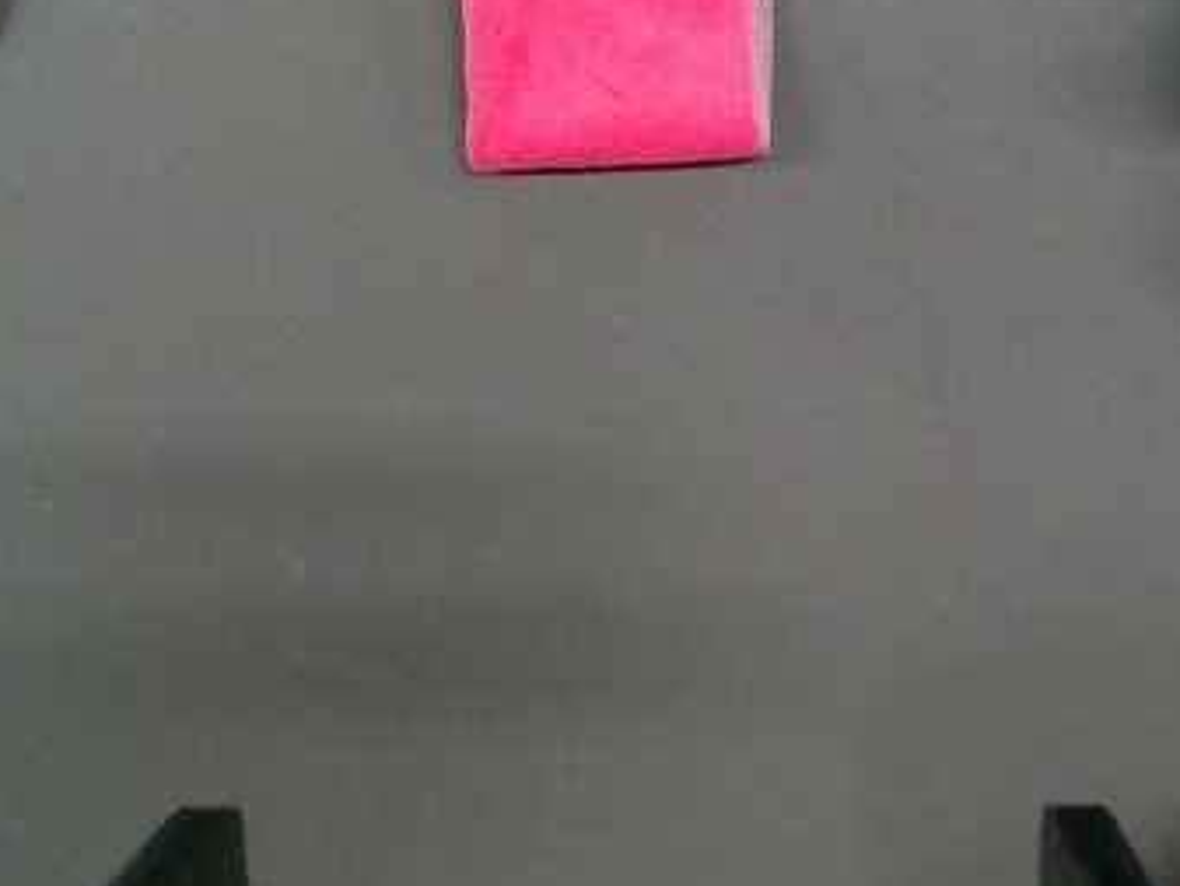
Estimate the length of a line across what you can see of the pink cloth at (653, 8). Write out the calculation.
Actual size ≈ 11.8 cm
Edge pixels: (464, 16), (768, 4)
Size in pixels = √((768 - 464)² + (16 - 4)²) = 304 px
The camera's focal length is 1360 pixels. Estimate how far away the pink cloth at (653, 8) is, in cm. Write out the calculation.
Distance = focal length × actual size / size in pixels = 1360 × 11.8 / 304 = 52.8 cm
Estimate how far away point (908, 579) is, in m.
0.589
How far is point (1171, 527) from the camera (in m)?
0.582
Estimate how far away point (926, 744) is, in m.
0.604
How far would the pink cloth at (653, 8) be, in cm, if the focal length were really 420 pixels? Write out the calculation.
Distance = focal length × actual size / size in pixels = 420 × 11.8 / 304 = 16.3 cm
